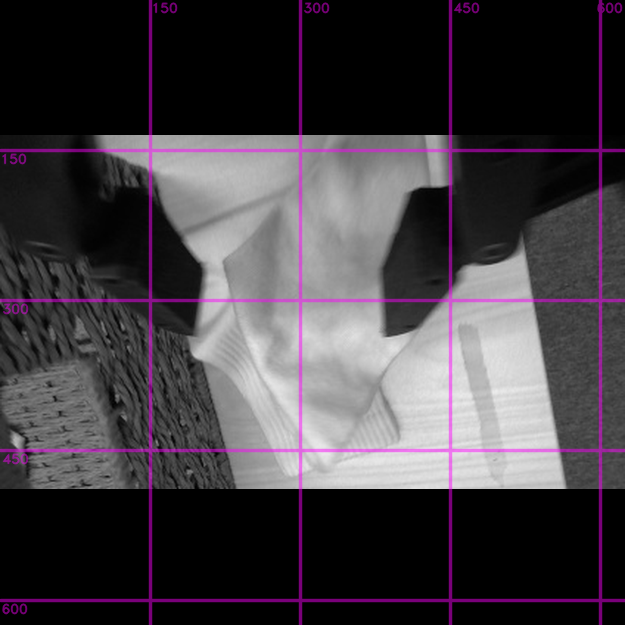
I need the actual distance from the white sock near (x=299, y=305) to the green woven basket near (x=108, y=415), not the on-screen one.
Close to 97 mm.
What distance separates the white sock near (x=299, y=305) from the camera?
Around 169 mm.
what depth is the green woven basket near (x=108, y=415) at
Around 125 mm.
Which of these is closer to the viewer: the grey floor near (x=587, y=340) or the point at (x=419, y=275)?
The nearer one is the point at (x=419, y=275).
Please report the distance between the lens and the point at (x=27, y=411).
Roughly 213 mm from the viewpoint.
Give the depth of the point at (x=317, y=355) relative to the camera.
Its depth is about 171 mm.
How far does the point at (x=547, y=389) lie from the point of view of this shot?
Somewhere near 161 mm.
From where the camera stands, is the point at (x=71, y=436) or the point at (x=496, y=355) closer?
Should be the point at (x=496, y=355).
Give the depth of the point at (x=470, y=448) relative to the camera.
171 mm.
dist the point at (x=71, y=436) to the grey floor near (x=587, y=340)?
944 mm or so.
